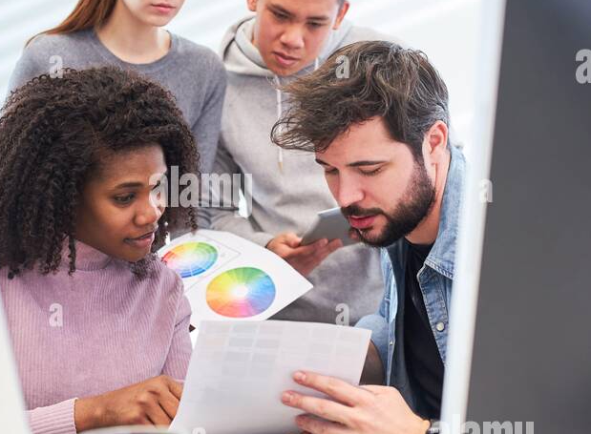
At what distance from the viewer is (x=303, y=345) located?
1.30 metres

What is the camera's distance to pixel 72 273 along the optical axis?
74.1 inches

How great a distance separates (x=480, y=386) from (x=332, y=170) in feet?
5.17

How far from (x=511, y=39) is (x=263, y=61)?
219cm

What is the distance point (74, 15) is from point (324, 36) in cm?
71

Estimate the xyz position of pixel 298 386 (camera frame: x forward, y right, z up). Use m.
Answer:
(1.34, 0.00, -0.22)

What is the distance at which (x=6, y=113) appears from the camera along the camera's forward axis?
2.15 meters

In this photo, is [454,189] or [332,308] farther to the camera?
[332,308]

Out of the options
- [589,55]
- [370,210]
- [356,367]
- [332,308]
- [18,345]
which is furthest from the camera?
[332,308]

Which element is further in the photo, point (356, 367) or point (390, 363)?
point (390, 363)

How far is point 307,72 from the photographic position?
9.33 feet

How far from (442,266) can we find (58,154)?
744 mm

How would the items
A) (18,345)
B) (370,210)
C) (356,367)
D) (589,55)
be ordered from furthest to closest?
(370,210) → (18,345) → (356,367) → (589,55)

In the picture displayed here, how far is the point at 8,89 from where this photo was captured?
119 inches

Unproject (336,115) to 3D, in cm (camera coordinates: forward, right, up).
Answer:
(215, 8, 21)

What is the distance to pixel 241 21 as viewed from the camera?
2.99m

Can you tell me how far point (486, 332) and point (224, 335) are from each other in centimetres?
61

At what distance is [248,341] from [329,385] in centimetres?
12

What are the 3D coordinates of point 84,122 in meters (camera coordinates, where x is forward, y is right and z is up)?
(1.92, -0.39, 0.18)

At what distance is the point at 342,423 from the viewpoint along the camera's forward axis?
53.7 inches

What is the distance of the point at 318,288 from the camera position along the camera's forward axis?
2672mm

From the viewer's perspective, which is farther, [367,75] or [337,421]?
[367,75]

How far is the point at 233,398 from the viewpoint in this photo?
4.37 ft
